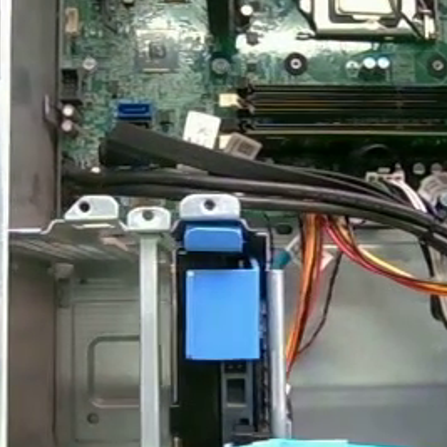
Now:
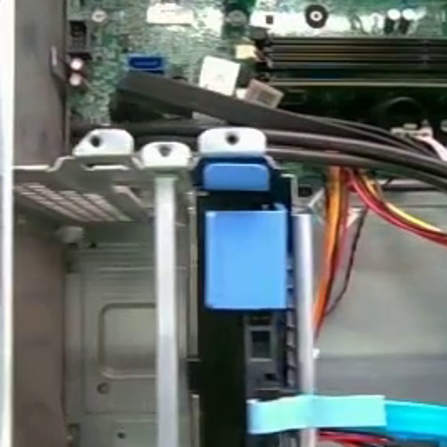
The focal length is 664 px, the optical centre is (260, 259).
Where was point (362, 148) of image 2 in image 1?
[336, 196]
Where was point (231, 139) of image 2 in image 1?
[209, 204]
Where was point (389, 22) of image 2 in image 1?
[365, 70]
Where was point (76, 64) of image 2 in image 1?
[67, 110]
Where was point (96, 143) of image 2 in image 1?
[85, 208]
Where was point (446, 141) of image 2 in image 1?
[417, 184]
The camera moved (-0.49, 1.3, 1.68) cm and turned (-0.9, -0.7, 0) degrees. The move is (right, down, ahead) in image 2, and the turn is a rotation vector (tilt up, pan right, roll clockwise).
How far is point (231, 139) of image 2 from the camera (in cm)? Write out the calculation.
Match in image 1: (209, 204)
Lens distortion: small
Corrected for the turn = (209, 204) rotated by (0.9, 0.7, 0) degrees = (217, 194)
Parallax in y = 194 - 139 = 55 px
Pixels from centre = 194 - 259 = -65 px
Depth = (focal length * move down - pixels from centre * move ahead) / parallax = (664 * 1.3 - (-65) * 1.68) / 55 = (863.2 - (-109.2)) / 55 = 972.4 / 55 = 17.7 cm
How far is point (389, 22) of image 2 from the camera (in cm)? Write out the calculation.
Match in image 1: (365, 70)
Lens distortion: small
Corrected for the turn = (365, 70) rotated by (0.9, 0.7, 0) degrees = (374, 58)
Parallax in y = 58 - 22 = 36 px
Pixels from centre = 58 - 259 = -201 px
Depth = (focal length * move down - pixels from centre * move ahead) / parallax = (664 * 1.3 - (-201) * 1.68) / 36 = (863.2 - (-337.68)) / 36 = 1200.88 / 36 = 33.4 cm
